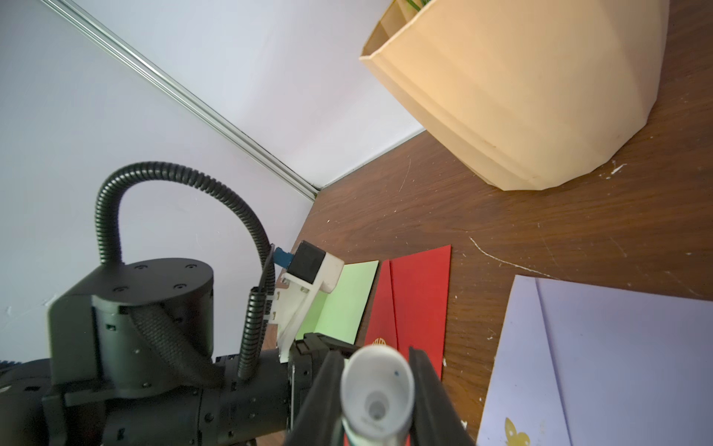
What is the depth value of the lavender envelope at (618, 367)?
154 millimetres

What is the depth value of the spot at (282, 381)?
187 millimetres

What is the depth value of the spot at (88, 48)?
537 millimetres

What is the depth value of the glue stick at (377, 390)?
69 millimetres

